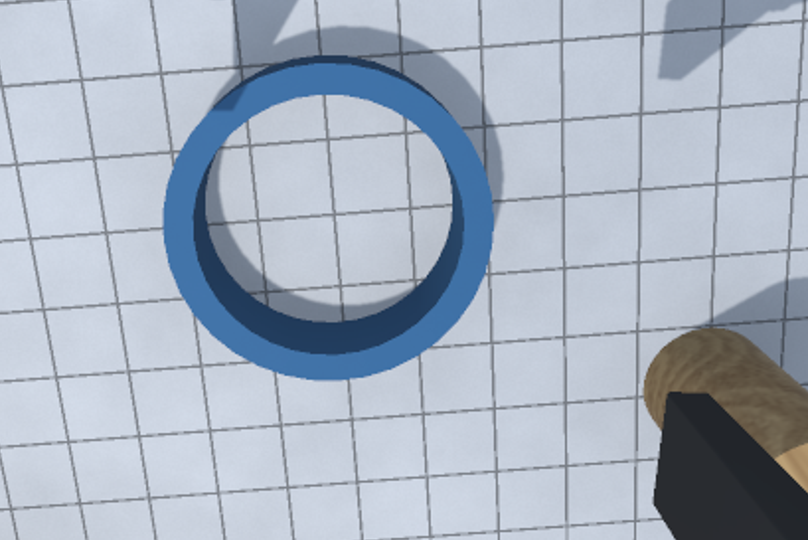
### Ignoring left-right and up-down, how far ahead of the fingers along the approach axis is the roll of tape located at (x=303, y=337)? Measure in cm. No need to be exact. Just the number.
13

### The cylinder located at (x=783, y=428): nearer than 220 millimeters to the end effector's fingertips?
yep

